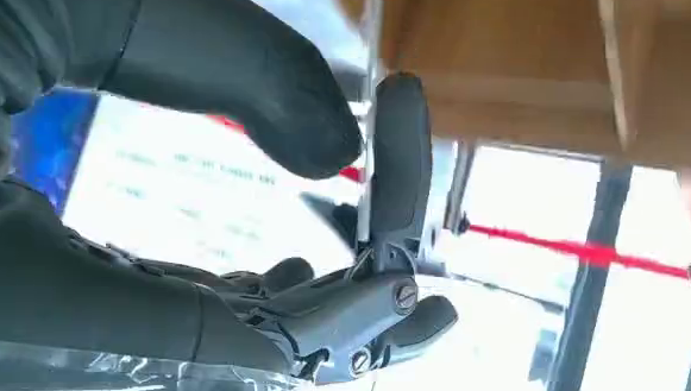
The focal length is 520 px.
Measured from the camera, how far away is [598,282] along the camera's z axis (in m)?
3.193

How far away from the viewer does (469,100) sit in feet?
0.777

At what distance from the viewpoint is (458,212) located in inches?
65.58

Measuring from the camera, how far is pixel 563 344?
3.203 meters

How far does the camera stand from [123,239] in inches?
170.63

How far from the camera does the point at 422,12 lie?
0.243m
